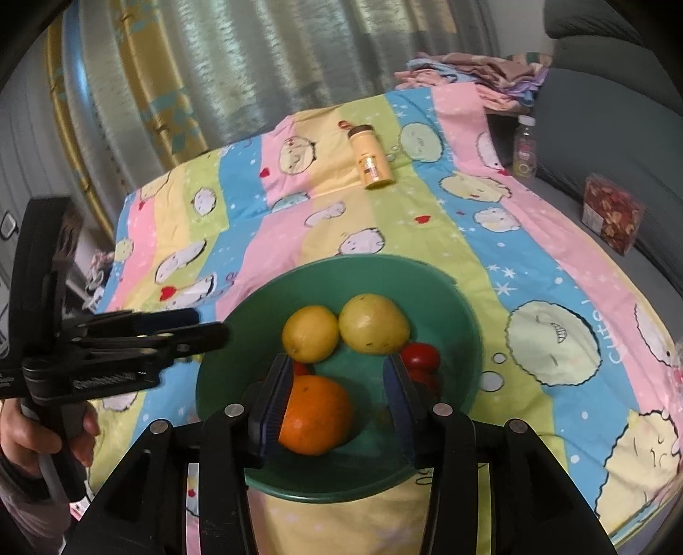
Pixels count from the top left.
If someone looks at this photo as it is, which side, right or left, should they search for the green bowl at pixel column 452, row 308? right
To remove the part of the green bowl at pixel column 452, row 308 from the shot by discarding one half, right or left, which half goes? right
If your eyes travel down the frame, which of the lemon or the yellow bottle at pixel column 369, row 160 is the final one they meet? the lemon
